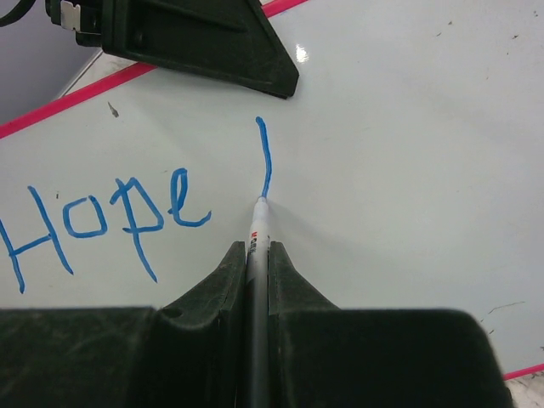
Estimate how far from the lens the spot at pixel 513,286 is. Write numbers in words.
eight inches
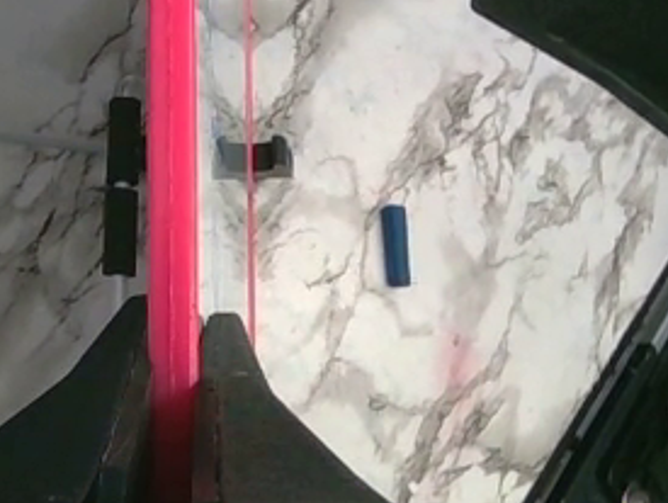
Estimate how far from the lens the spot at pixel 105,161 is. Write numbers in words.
fifteen inches
